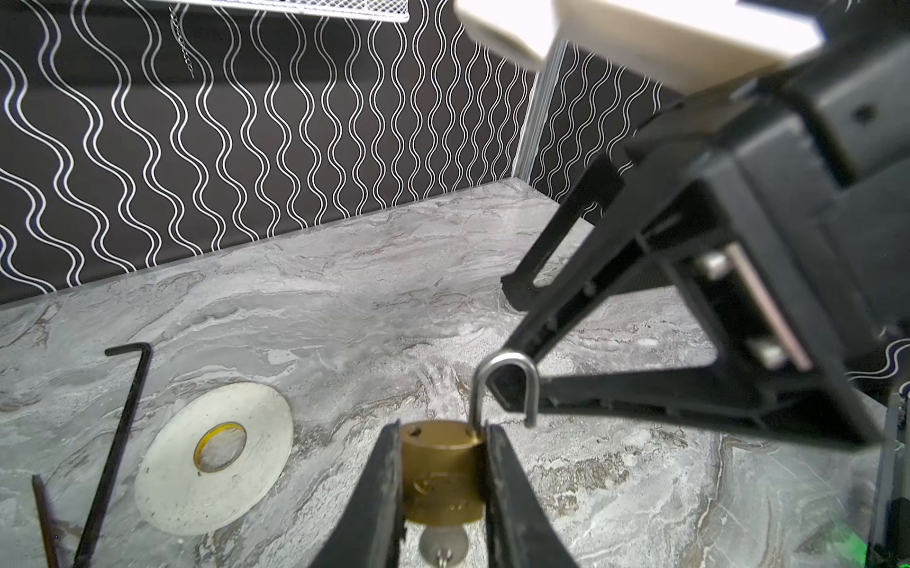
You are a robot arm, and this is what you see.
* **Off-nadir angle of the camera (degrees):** 48
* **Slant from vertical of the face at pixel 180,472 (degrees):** 88
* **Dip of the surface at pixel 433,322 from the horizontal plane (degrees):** 0
